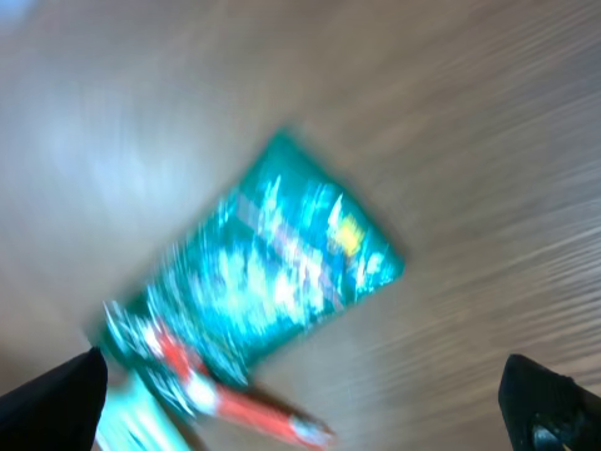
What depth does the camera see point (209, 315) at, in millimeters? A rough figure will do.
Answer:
about 370 millimeters
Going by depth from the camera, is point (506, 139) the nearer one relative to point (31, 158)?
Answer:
yep
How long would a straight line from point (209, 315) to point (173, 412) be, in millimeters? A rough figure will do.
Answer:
about 138 millimeters
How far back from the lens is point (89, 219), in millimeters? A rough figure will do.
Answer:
about 367 millimeters
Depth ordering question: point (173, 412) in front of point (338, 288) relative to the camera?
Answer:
nope
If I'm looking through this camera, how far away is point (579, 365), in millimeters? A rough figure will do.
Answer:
about 331 millimeters
